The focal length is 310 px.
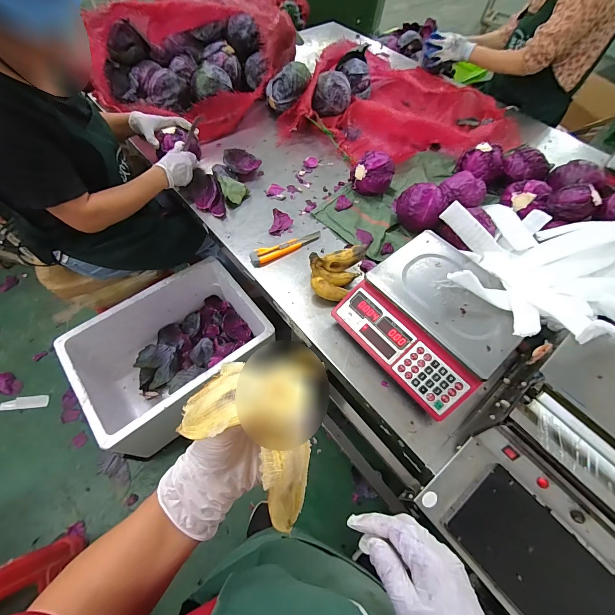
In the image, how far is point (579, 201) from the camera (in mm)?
723

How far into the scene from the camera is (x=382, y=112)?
977mm

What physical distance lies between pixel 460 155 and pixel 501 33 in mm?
862

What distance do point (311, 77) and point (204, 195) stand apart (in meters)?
0.576

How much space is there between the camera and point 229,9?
3.487 ft

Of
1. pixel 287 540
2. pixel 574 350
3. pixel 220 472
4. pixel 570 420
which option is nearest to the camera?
pixel 220 472

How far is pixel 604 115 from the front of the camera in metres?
1.562

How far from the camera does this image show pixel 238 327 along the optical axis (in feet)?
4.034

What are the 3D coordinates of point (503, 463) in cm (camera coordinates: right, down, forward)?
(29.6, 23.6, 49.2)

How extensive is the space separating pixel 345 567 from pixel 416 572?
0.153 metres

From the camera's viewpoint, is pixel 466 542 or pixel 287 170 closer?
pixel 466 542

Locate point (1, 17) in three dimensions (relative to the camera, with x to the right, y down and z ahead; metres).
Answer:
(-0.554, -0.527, 0.526)

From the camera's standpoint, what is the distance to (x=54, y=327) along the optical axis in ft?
5.646

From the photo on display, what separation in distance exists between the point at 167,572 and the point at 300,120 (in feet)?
3.785

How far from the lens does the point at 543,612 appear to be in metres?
0.413

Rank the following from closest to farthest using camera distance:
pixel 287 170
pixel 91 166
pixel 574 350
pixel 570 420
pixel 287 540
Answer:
pixel 287 540 < pixel 570 420 < pixel 574 350 < pixel 91 166 < pixel 287 170

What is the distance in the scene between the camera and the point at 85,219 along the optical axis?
2.300 feet

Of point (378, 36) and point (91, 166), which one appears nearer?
point (91, 166)

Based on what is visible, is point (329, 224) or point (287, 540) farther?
point (329, 224)

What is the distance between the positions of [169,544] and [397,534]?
20.7cm

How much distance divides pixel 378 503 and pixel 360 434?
247 mm

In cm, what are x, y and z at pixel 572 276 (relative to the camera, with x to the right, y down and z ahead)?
(53.8, -6.5, 65.7)

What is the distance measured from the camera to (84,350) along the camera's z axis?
1069mm
